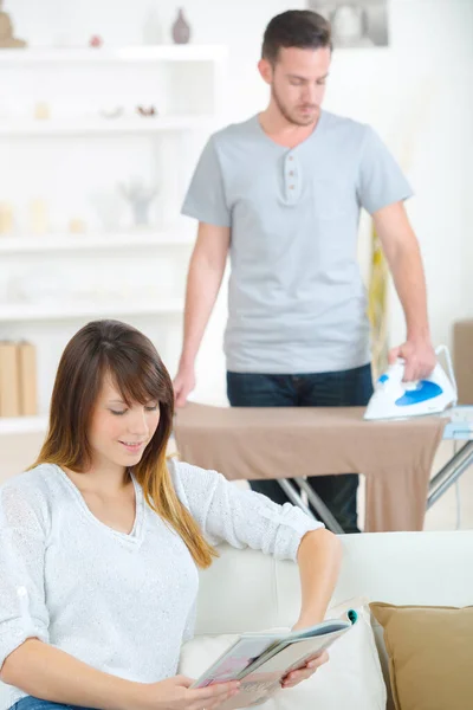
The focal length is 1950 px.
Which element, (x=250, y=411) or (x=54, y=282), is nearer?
(x=250, y=411)

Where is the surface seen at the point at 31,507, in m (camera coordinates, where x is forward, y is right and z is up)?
(2.62, -0.28, -0.20)

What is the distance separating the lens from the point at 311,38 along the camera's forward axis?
4.20m

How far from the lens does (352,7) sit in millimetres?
8956

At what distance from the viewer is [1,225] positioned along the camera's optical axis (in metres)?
8.44

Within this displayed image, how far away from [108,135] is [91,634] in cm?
615

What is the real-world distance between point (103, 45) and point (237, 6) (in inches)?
25.6

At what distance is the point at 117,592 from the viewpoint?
2.64m

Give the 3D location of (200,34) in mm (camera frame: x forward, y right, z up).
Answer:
(8823, -163, 1449)

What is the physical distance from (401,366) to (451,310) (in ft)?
16.7

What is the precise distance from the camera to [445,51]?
915 centimetres

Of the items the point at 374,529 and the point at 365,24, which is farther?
the point at 365,24

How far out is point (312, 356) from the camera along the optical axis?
437cm

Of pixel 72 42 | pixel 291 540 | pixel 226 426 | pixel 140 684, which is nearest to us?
pixel 140 684

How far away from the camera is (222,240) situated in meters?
4.54

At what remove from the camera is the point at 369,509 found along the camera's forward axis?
412 cm

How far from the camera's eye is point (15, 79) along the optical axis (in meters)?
8.58

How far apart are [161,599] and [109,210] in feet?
19.8

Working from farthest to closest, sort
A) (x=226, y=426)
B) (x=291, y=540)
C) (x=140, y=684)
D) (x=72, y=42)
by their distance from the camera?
(x=72, y=42) → (x=226, y=426) → (x=291, y=540) → (x=140, y=684)

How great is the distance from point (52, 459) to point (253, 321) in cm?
168

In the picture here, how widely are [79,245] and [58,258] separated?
43cm

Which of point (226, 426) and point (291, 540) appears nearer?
point (291, 540)

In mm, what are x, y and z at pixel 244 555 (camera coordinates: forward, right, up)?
(3029, 12, -312)
